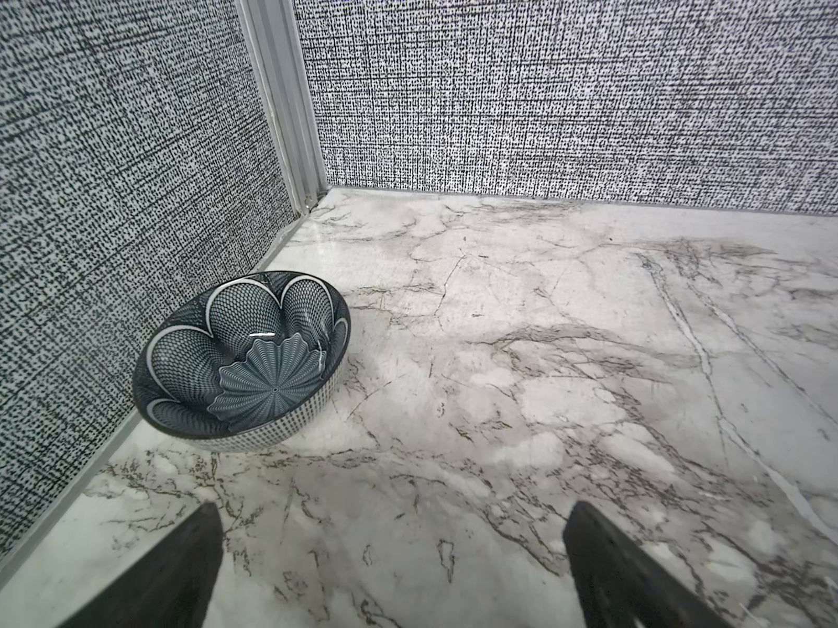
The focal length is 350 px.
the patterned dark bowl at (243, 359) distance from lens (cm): 23.5
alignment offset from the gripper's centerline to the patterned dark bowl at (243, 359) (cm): 9.6 to the left, then 3.8 down
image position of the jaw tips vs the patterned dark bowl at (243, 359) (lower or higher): lower
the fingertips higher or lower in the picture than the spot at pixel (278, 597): higher
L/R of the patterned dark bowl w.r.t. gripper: left
